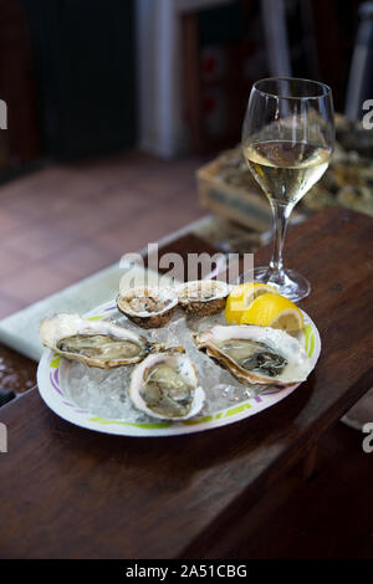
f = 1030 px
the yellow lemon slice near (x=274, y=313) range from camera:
90.9cm.
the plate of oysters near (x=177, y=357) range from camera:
85.6cm.
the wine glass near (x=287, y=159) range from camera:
95.9cm.
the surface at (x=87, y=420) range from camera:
82.8cm.
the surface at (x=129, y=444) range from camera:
83.0cm.
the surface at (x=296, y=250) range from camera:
112.4cm.
